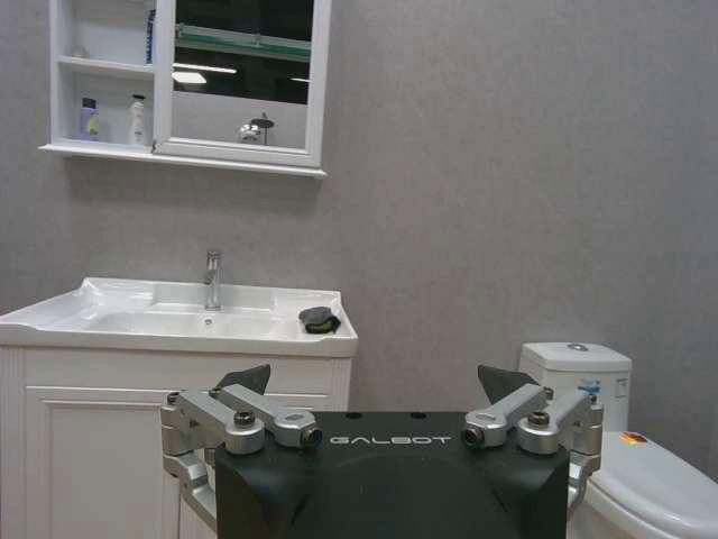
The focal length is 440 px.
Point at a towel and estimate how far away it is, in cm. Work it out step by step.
Location: (319, 319)
Edge pixels: (300, 320), (339, 320)
Apparent size = 339 − 300 = 39 px
Actual size ≈ 11.1 cm
Distance = focal length × actual size / apparent size = 440 × 11.1 / 39 = 125.2 cm
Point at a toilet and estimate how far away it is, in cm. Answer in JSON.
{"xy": [627, 448], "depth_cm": 135.3}
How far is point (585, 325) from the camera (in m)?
1.623
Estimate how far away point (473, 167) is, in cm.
149.6
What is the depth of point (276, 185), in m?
1.416
